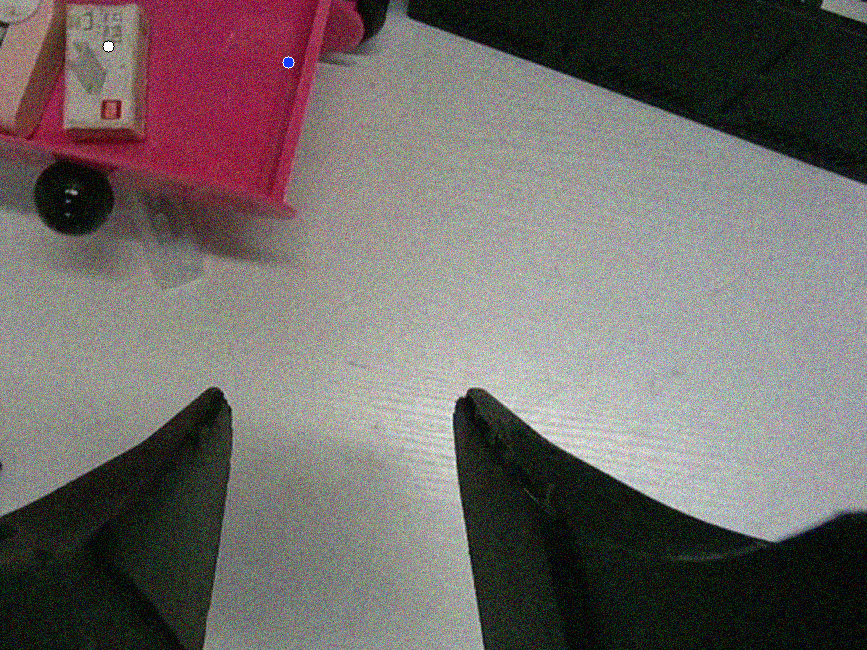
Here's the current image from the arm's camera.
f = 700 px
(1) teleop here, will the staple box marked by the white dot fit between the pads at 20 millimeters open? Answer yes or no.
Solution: no
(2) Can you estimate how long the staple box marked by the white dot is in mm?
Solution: 55
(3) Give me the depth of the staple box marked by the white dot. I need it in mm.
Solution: 280
